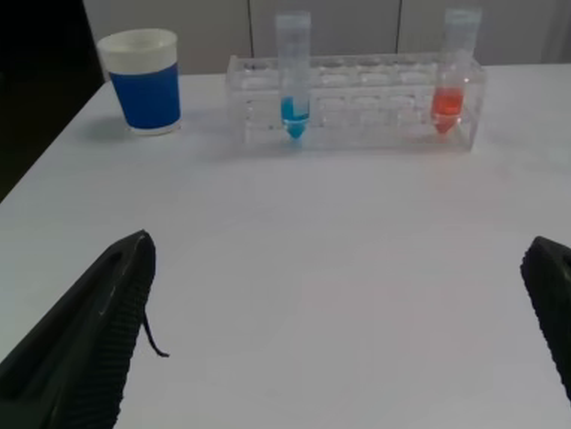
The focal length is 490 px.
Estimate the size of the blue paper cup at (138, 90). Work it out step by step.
Real span: about 10.7 cm
Endpoints: (136, 30), (141, 133)
Span in the image = sqrt((141 - 136)^2 + (133 - 30)^2) = 103 px
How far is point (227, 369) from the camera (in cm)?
28.0
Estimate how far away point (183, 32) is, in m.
1.224
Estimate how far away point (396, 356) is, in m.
0.284
